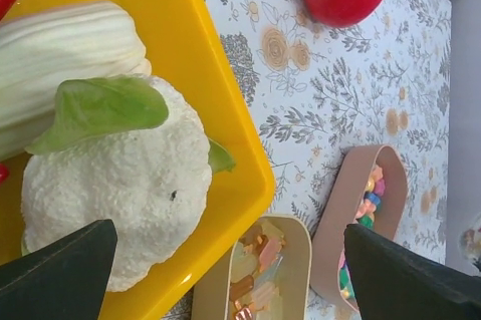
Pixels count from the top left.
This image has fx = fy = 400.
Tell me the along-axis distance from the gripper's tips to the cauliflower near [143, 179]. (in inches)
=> The cauliflower near [143, 179] is 1.3 inches ahead.
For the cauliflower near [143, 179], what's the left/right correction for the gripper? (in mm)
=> My estimate is 39 millimetres left.
